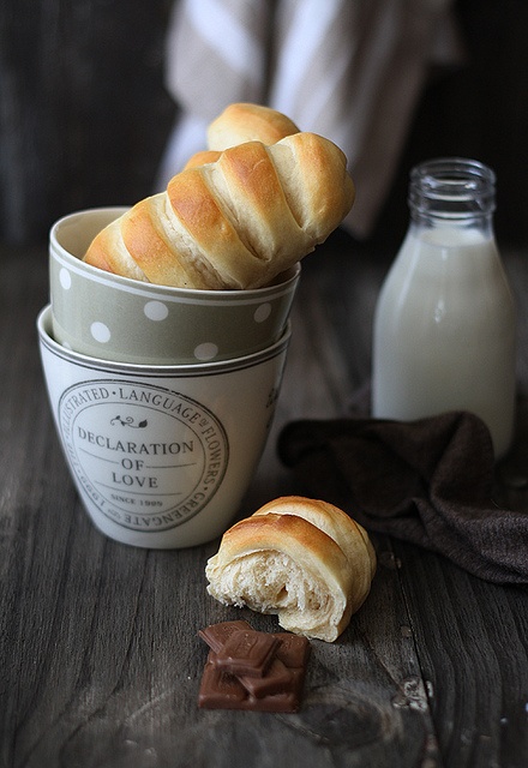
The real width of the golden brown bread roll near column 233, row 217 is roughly 5.1 cm.
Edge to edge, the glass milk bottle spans 6.4 cm.
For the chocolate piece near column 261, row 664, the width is 3.6 cm.
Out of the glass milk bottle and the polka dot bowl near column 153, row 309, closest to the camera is the polka dot bowl.
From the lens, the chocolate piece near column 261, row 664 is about 55.9 cm away.
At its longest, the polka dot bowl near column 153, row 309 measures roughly 9.4 cm.
